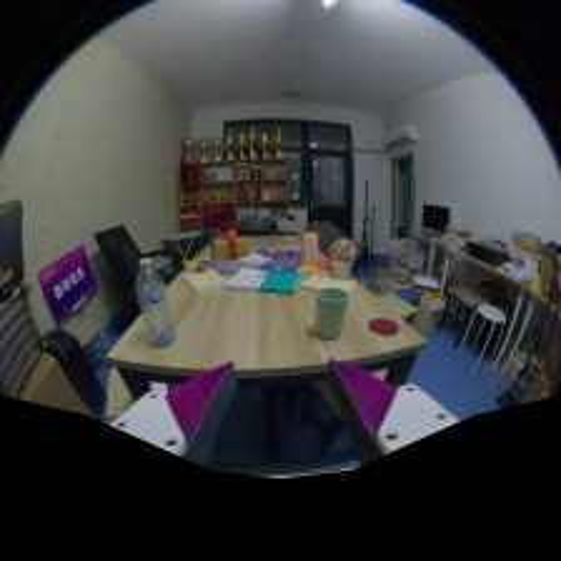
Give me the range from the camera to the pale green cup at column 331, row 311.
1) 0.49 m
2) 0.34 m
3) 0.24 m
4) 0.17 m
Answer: 1
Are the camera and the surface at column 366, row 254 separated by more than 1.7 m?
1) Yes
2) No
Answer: 1
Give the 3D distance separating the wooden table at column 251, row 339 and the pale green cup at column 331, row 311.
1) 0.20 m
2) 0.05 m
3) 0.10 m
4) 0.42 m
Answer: 1
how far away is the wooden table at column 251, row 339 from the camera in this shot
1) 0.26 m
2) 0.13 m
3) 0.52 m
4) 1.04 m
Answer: 3
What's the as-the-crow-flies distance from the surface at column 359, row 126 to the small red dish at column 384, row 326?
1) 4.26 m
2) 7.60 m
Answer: 1
